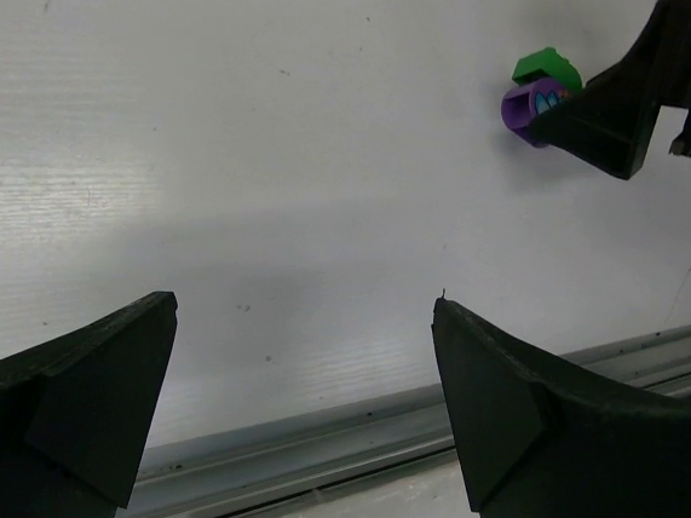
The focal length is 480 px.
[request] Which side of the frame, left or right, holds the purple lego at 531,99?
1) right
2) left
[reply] 1
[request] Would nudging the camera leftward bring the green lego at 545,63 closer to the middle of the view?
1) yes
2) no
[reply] 2
